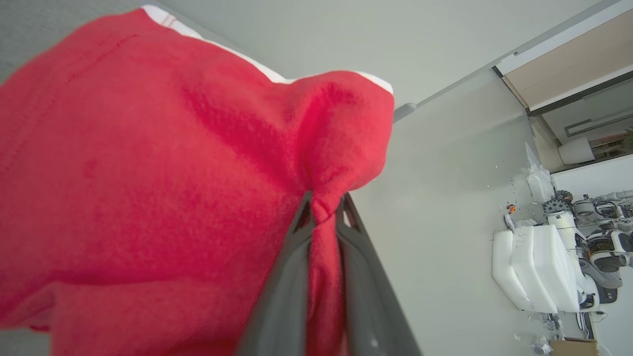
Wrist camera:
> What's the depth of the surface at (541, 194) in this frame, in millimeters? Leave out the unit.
1487
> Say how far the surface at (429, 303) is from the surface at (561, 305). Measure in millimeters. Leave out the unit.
410
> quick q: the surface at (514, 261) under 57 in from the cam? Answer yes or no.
Yes
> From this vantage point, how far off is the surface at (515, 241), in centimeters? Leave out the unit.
86.4
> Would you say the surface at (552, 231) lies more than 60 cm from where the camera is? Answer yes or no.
Yes
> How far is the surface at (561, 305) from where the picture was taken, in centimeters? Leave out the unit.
75.0
